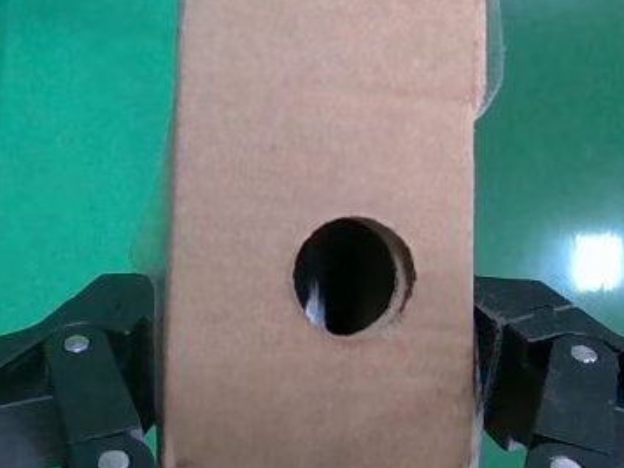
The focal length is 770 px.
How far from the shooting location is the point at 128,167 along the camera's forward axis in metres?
0.601

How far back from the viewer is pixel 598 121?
73.6cm

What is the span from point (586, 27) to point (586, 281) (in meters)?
0.247

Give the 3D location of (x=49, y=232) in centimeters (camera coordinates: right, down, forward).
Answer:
(-20.0, -0.1, 57.1)

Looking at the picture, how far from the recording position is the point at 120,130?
1.976ft

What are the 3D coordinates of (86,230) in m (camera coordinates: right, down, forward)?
(-0.174, -0.003, 0.581)

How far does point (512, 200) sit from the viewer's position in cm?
70.4

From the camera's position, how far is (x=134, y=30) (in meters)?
0.619

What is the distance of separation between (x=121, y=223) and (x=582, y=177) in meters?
0.425

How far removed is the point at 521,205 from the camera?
706 mm

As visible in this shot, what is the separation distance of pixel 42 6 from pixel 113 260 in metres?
0.210

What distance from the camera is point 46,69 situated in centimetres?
58.4

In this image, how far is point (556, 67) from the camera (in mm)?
731

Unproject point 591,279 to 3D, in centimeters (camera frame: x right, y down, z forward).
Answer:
(25.2, 4.1, 70.9)

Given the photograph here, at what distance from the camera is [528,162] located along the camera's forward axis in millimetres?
717
